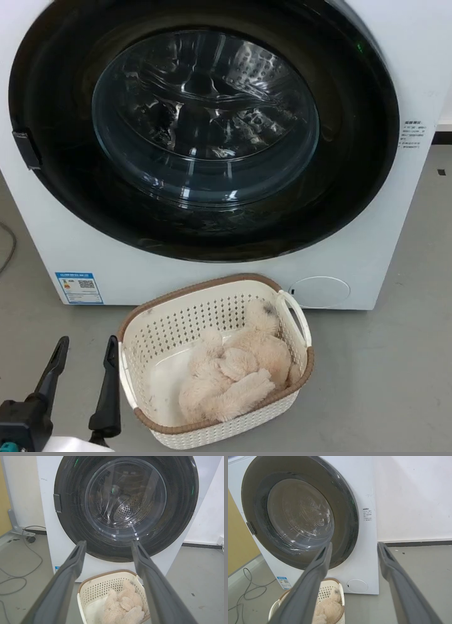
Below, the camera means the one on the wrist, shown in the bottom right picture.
What's the z-distance of the door at (299, 514) from the camera? I need it in centimetres. Just the number. Answer: 55.0
Of the spot at pixel (281, 505) and the spot at pixel (270, 572), which one is farther from the camera? Answer: spot at pixel (270, 572)
How far from the camera would you say the spot at pixel (356, 604) is? I need it in centimetres. Just the number. Answer: 61.5
